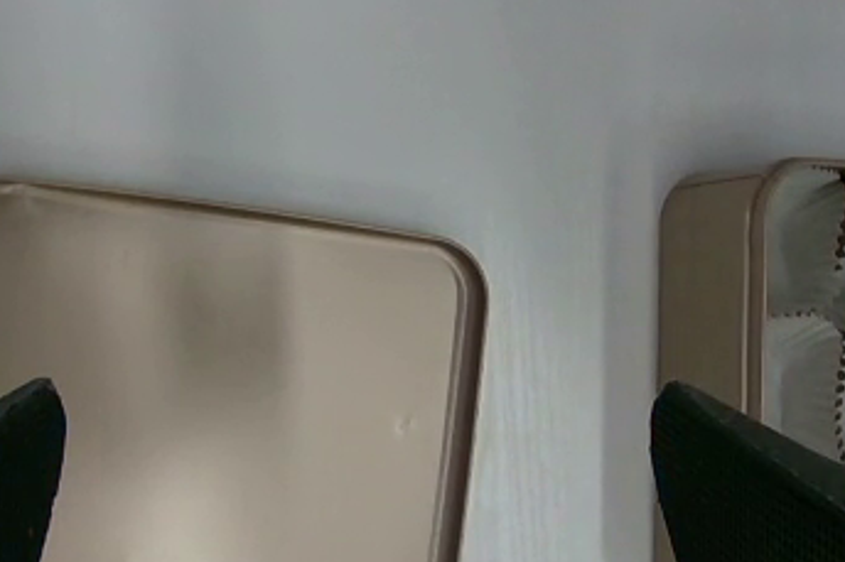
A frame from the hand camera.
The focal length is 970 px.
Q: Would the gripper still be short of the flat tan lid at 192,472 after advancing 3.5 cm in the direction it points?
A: Yes.
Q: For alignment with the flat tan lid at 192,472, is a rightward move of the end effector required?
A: No.
